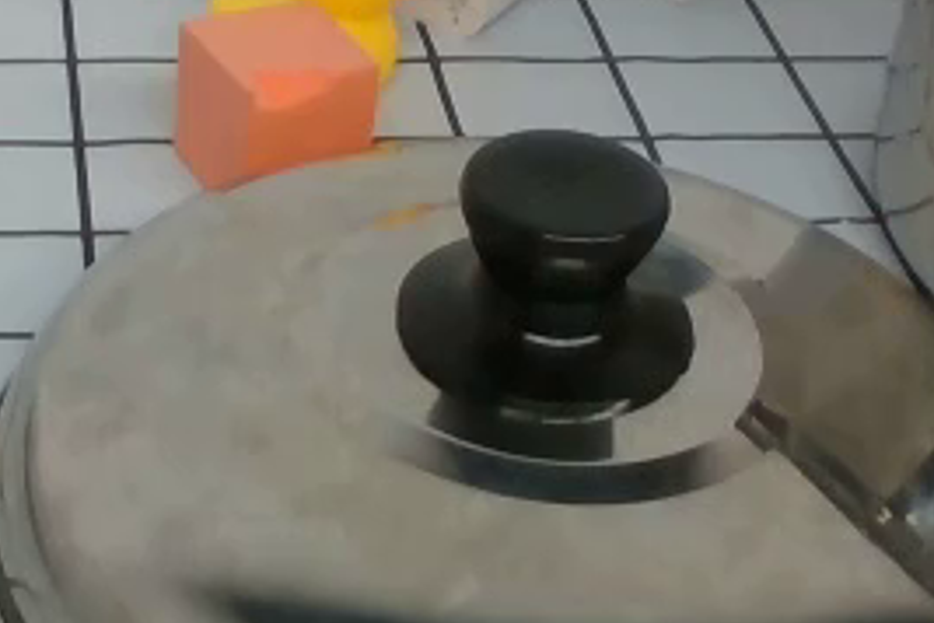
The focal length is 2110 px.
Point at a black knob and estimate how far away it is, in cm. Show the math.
Pixel: (564, 211)
Endpoints: (463, 181), (635, 267)
Apparent span = sqrt((635 - 463)**2 + (267 - 181)**2) = 192 px
Physical span ~ 3.3 cm
Depth = focal length * physical span / apparent span = 2110 * 3.3 / 192 = 36.3 cm
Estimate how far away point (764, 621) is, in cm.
34.0
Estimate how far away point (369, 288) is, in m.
0.390
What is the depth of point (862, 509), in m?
0.362
